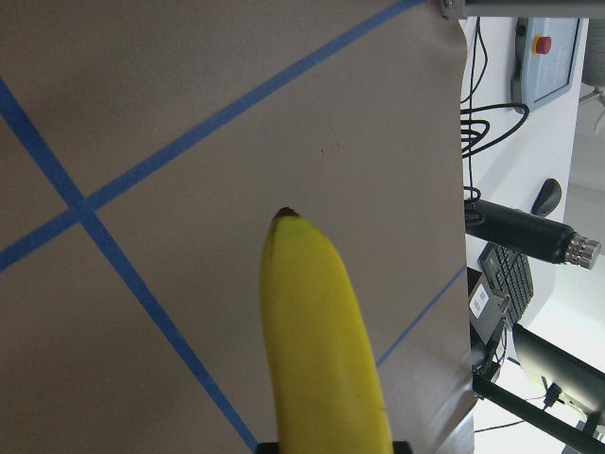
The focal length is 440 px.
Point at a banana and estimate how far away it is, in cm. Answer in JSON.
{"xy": [331, 411], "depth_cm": 13.6}
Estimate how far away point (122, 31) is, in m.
0.244
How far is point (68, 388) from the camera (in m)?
0.291
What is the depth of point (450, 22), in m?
0.436
